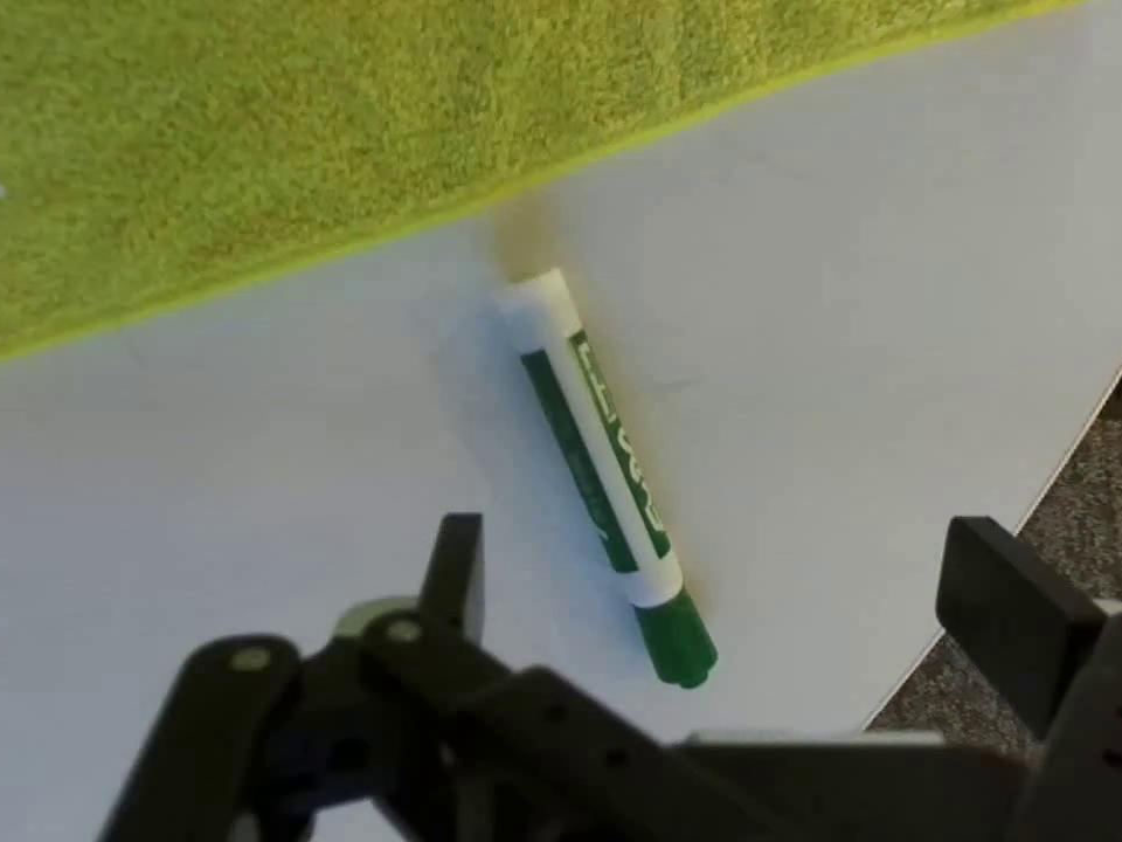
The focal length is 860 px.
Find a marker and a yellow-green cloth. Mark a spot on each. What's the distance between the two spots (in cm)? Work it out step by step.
Marker: pixel (610, 467), depth ~ 22.3 cm
Yellow-green cloth: pixel (269, 140), depth ~ 21.0 cm
Difference across the image ~ 11.6 cm
Depth difference = 22.3 - 21.0 = 1.3 cm
Total distance = sqrt(difference across the image**2 + depth difference**2) = sqrt(11.6**2 + 1.3**2) = 11.7 cm
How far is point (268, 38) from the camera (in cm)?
20.4
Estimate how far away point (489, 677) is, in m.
0.100
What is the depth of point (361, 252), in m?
0.220
